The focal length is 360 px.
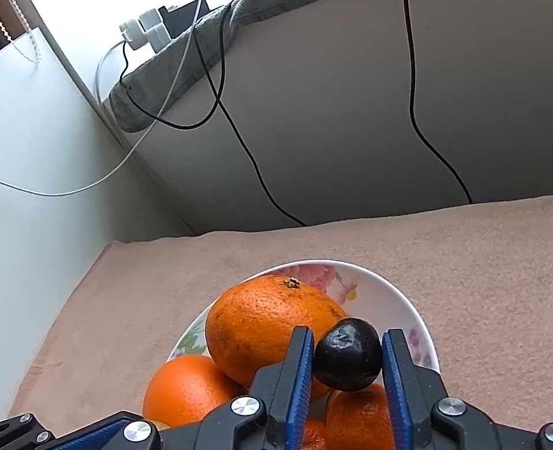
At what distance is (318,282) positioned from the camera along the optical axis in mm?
210

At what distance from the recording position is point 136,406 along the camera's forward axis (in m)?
0.26

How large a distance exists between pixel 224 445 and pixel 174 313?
26.8cm

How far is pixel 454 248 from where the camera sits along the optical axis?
203mm

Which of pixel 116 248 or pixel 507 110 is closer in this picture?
pixel 507 110

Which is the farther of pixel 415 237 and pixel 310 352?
pixel 415 237

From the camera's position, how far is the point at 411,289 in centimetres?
19.9

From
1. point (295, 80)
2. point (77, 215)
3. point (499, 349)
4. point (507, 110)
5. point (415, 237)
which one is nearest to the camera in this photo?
point (499, 349)

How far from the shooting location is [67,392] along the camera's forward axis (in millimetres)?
334

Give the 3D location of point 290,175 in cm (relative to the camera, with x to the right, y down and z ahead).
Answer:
(1.7, -6.4, 45.8)

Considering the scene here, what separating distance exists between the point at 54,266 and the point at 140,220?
18.7cm

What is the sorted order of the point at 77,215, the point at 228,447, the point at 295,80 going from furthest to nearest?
the point at 77,215, the point at 295,80, the point at 228,447

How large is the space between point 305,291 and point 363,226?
120 millimetres

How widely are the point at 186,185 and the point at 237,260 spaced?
31.3cm

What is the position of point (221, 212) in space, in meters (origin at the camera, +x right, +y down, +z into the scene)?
(-0.095, -0.021, 0.605)

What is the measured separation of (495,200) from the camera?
13.61 inches

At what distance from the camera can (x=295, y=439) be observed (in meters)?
0.07

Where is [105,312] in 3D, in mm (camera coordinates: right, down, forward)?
(-219, 104, 402)

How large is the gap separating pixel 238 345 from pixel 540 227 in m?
0.19

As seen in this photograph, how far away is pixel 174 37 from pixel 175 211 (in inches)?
13.18

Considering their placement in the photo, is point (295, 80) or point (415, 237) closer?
point (415, 237)

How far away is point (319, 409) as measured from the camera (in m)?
0.15

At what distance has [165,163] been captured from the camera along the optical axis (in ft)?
1.88
